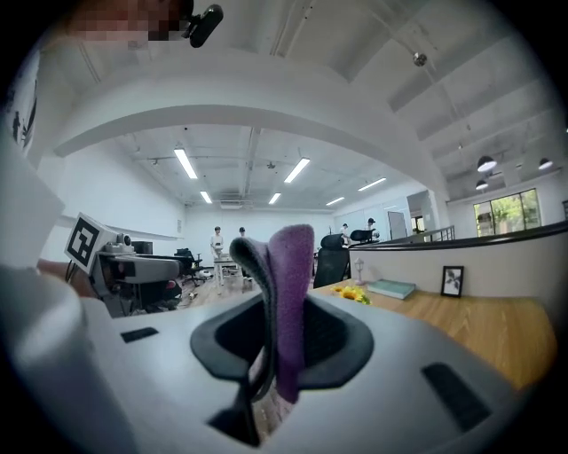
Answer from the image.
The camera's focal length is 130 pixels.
In camera coordinates, the spot at <287, 212> has a depth of 6.07 m.
When the spot at <201, 114> and the spot at <192, 226> are compared by camera distance, the farther is the spot at <192, 226>.
The vector from the spot at <201, 114> to the spot at <287, 212> has a length of 5.33 m.
Seen from the camera, the spot at <331, 205> lies further off than the spot at <396, 214> by about 2.62 m.
